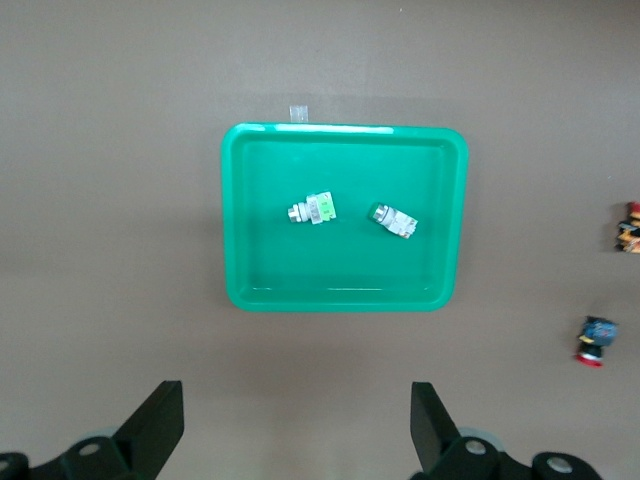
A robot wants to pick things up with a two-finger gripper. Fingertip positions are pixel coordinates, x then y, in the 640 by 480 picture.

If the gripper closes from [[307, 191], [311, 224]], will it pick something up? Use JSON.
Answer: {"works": true}

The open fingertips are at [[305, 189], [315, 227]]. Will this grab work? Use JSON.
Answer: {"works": true}

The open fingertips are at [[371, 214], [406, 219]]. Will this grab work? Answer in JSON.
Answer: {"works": false, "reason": "too_narrow"}

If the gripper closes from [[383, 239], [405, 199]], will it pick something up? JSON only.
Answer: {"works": true}

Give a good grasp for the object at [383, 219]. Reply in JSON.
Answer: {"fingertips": [[382, 232], [399, 202]]}

